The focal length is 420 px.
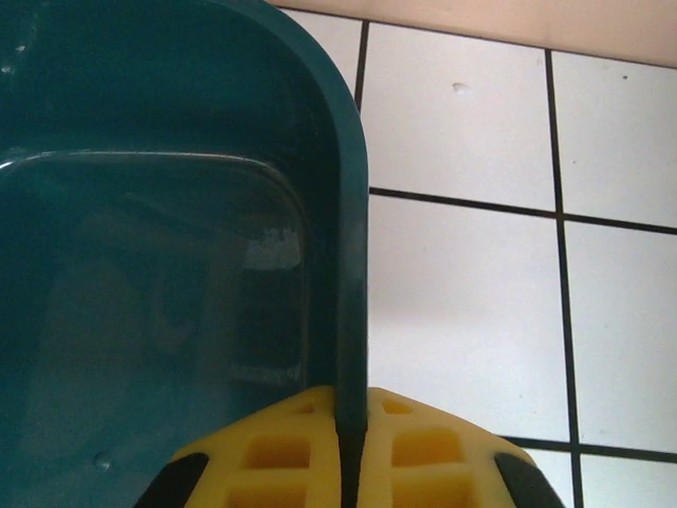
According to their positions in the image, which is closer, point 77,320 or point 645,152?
point 77,320

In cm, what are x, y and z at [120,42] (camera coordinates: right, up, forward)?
(-7.4, 7.3, 14.1)

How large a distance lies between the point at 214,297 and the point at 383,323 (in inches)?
2.73

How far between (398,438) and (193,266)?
0.12 meters

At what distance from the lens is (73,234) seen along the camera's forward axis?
17.3cm

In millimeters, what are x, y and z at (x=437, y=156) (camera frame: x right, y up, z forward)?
(48, 47, 198)

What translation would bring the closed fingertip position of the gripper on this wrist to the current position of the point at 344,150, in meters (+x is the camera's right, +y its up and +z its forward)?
(0.000, 0.058, 0.001)

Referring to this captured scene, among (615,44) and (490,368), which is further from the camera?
(615,44)

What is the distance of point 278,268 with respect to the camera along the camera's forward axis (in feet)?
0.56

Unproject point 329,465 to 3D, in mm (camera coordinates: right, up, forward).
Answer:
(-1, -31, 61)

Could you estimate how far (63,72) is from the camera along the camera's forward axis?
0.15 m

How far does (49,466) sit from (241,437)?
12.9 centimetres

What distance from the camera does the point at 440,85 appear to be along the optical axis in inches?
8.28

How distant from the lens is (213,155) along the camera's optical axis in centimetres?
18.1

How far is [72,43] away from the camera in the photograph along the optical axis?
0.467ft

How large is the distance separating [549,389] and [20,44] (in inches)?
9.18

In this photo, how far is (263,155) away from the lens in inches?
7.03

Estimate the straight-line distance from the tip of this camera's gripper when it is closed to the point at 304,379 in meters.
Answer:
0.07

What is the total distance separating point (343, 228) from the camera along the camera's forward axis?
8.9cm

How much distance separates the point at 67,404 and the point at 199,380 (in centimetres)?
5.0

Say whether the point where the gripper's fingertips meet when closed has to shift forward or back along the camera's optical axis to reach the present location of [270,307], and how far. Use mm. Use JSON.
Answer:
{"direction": "forward", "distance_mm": 73}

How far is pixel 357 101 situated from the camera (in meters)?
0.20

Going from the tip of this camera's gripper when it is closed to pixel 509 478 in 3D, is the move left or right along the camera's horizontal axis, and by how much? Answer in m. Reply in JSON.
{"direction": "right", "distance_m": 0.023}

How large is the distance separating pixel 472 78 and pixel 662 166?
0.10 meters

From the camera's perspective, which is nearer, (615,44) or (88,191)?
(88,191)
